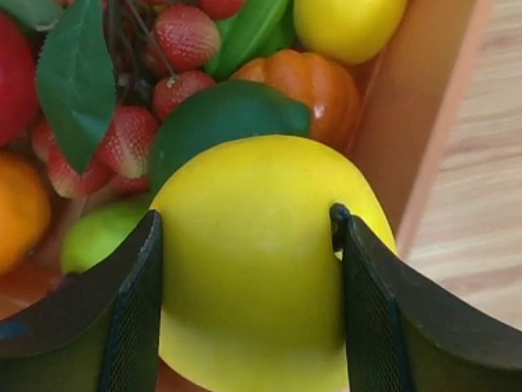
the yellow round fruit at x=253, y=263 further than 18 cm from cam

No

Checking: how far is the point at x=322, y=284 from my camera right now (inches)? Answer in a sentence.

The z-distance from the camera to the point at x=322, y=284 is 5.2 in.

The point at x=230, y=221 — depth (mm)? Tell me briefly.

The point at x=230, y=221 sits 133 mm from the camera.

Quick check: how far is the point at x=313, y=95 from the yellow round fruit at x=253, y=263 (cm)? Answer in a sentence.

The actual distance between the point at x=313, y=95 and the yellow round fruit at x=253, y=263 is close to 18.2 cm.

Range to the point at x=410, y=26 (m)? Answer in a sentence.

The estimated depth of the point at x=410, y=26 from the camera is 0.298 m.

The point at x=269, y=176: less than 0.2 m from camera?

Yes

